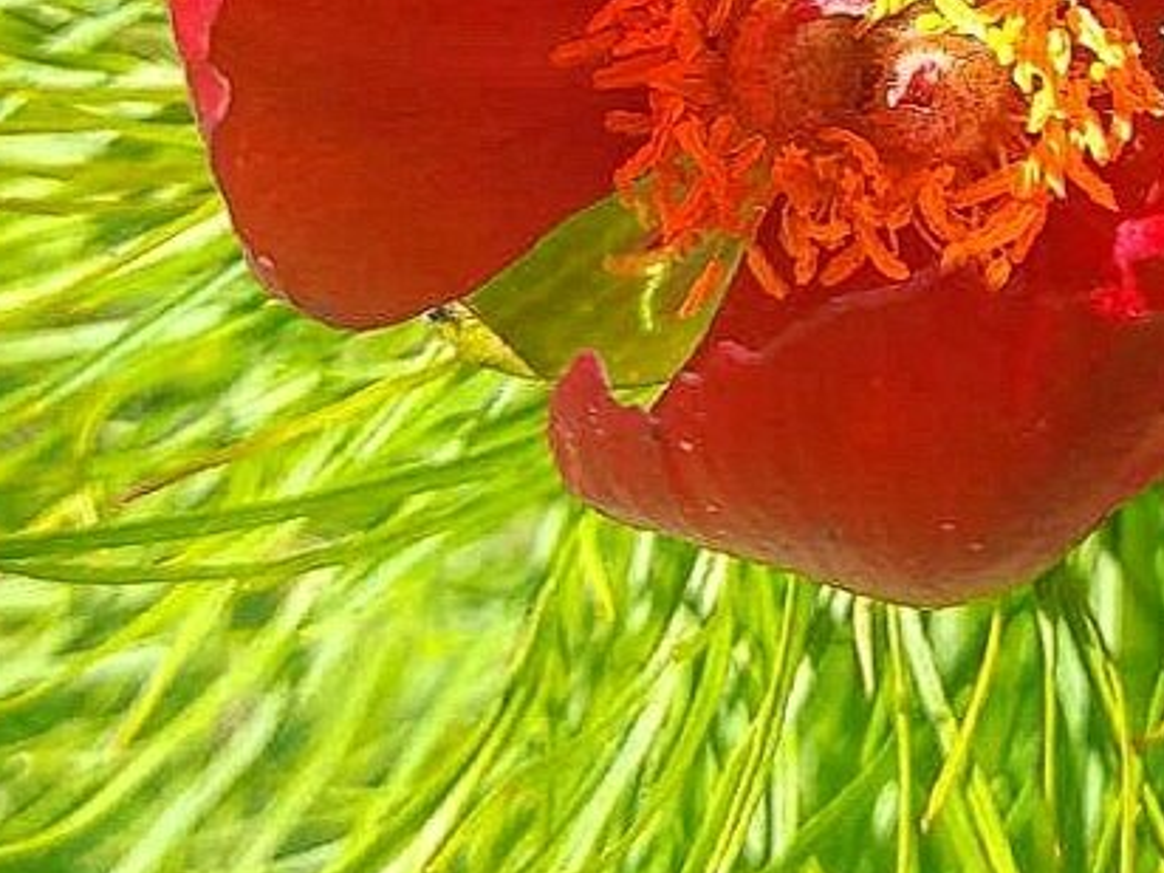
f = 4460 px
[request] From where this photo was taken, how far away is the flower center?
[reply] 25.3 centimetres
